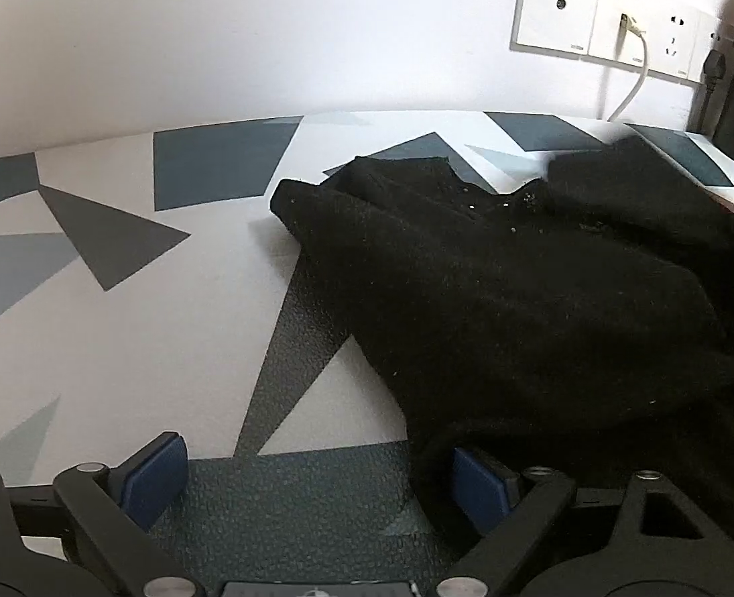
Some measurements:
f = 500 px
I wonder if pixel column 220, row 499 is further away from the camera than pixel column 472, row 493. Write 1 for yes and 0 for no.
1

Measure pixel column 220, row 499 to pixel column 43, row 520, straight line. Round it.
0.07 meters

What's the camera's distance to pixel column 137, row 547? Round it.
0.07 meters

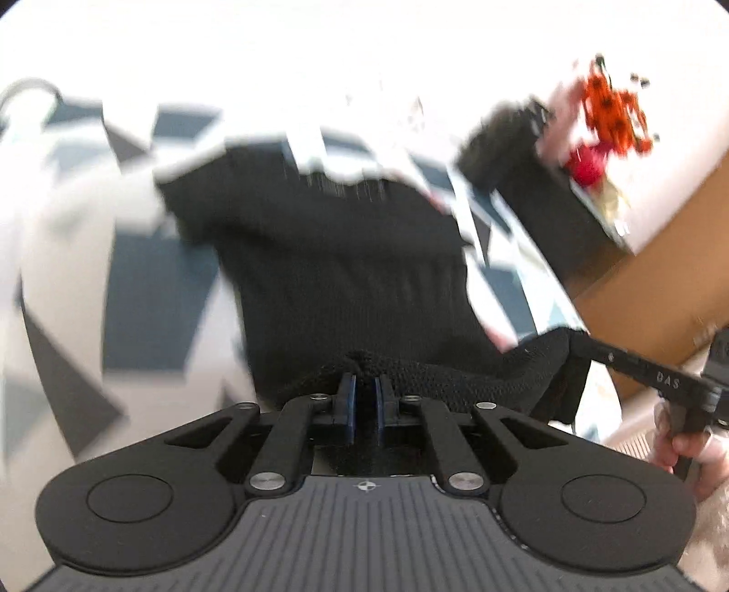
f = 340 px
I wonder if pixel column 650, row 246 is further away from the camera than pixel column 254, row 284. Write 1 for yes and 0 for no.
1

Measure pixel column 182, row 102 to pixel column 228, row 180, straight line. Round it.
0.23 meters

What's the camera's distance to pixel column 162, row 56? Round it.
0.32 meters

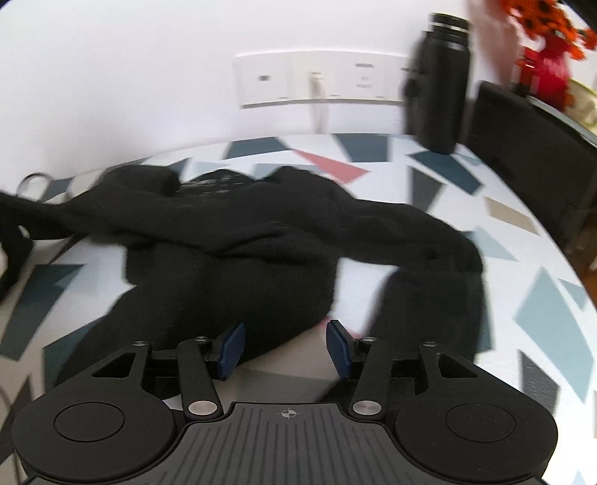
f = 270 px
I wonder if pixel column 207, row 44 is further away from the camera than pixel column 271, row 435. Write 1 for yes and 0 for no.
1

Measure pixel column 207, row 44 to pixel column 302, row 287, straight line. Round it.
0.42 meters

What's the camera's distance to pixel column 302, row 287? Round it.
0.22 meters

